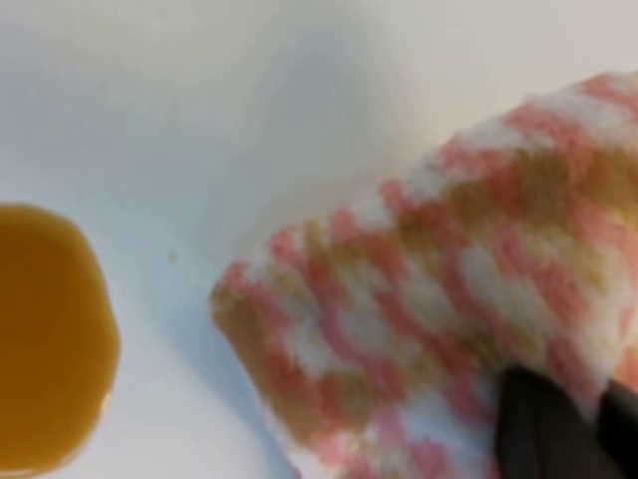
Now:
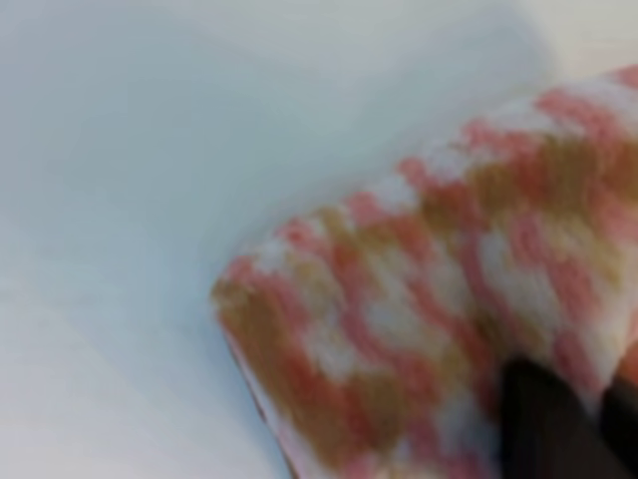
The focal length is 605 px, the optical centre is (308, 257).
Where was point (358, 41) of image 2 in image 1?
out of view
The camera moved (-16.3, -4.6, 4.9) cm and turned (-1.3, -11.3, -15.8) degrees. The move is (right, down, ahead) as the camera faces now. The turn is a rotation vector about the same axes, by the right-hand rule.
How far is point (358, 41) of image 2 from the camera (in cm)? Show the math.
In image 1: out of view, so can't triangulate
Estimated depth ≈ 11.4 cm
